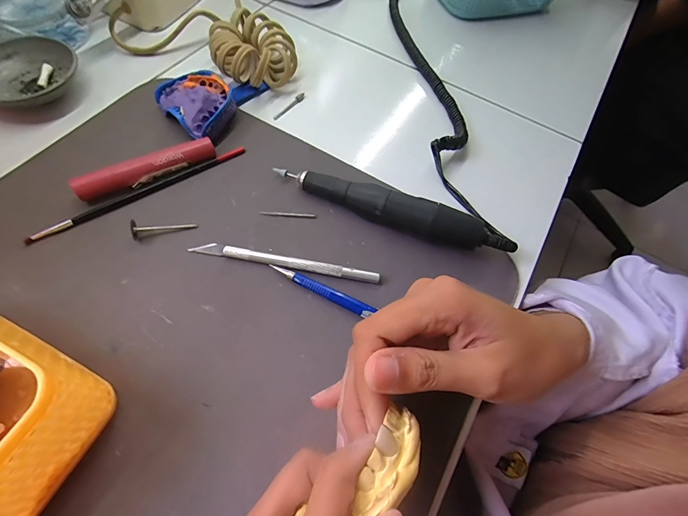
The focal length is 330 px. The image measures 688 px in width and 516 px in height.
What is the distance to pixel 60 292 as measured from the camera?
225 millimetres

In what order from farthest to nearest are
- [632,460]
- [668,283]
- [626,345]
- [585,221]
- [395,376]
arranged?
[585,221] > [668,283] > [626,345] > [632,460] > [395,376]

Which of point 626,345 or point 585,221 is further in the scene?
point 585,221

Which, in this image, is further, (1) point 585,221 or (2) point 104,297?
(1) point 585,221

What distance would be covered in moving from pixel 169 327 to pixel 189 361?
2.8cm

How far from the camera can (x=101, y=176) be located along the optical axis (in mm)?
253

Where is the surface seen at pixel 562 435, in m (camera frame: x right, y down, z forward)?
(0.171, 0.139, 0.259)

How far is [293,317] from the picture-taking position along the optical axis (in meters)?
0.230

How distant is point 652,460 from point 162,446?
0.932 ft

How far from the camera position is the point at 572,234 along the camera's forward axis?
4.208 ft

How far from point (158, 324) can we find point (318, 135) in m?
0.350

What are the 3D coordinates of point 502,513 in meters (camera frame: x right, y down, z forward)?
(0.104, 0.167, 0.217)

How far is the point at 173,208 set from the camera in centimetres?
25.9

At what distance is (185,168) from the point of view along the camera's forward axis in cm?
27.6

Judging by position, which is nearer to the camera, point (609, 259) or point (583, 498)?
point (583, 498)

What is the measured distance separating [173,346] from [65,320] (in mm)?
72

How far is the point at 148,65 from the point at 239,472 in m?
0.391

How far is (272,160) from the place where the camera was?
290 mm

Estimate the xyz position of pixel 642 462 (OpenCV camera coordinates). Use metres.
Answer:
(0.175, 0.120, 0.194)

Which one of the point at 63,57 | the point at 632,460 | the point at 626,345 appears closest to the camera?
the point at 632,460

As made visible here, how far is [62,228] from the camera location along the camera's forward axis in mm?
246

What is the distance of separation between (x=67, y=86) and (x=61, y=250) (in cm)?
19.1

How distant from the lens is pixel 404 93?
1.249 feet
